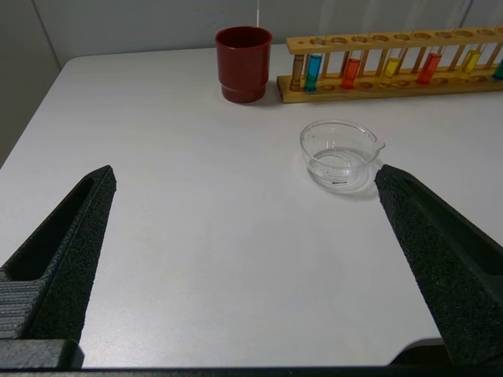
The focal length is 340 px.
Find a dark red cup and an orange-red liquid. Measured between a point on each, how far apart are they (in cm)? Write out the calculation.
Dark red cup: at (242, 59), depth ~ 47.0 cm
Orange-red liquid: at (430, 64), depth ~ 48.9 cm
Offset across the image ~ 27.7 cm
Depth offset = 48.9 - 47.0 = 1.9 cm
Straight-line distance = sqrt(offset across the image**2 + depth offset**2) = sqrt(27.7**2 + 1.9**2) = 27.8 cm
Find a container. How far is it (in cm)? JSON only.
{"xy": [342, 147], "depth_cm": 43.1}
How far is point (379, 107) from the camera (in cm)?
48.9
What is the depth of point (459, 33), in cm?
46.1
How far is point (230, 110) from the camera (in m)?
0.500
